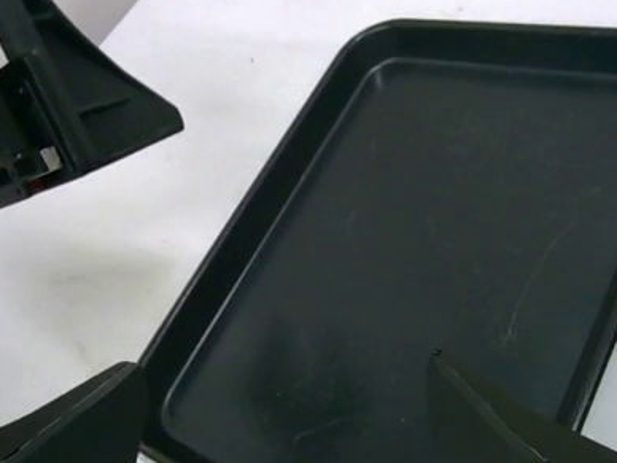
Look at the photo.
the spot at pixel (80, 199)/the spot at pixel (185, 301) farther from lens: The spot at pixel (80, 199).
extra camera distance the spot at pixel (118, 301) compared to the spot at pixel (226, 404): 84 millimeters.
the spot at pixel (242, 261) distance from lens: 413 millimeters.
the spot at pixel (231, 247) vs the spot at pixel (498, 3) nearer: The spot at pixel (231, 247).
est. distance the spot at pixel (80, 199) to the spot at pixel (118, 301): 130 millimeters.
distance from the spot at pixel (242, 261) to the spot at pixel (185, 301): 48 millimeters.
est. distance the spot at pixel (498, 3) to the spot at pixel (226, 404): 344 millimeters.
